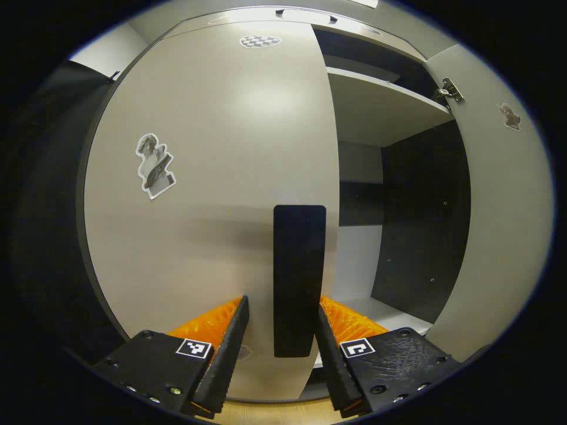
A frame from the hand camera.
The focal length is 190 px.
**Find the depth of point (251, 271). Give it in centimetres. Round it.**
I'd estimate 13 cm.

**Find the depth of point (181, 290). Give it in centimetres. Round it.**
About 13 cm from the camera.

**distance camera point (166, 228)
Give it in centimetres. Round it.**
Close to 12 cm.

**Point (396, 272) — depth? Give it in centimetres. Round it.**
The camera is 36 cm from point (396, 272).

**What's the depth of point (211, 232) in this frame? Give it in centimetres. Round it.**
The camera is 13 cm from point (211, 232).

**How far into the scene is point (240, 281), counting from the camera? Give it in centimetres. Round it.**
The camera is 13 cm from point (240, 281).

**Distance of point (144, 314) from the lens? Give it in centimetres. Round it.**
Its depth is about 12 cm.

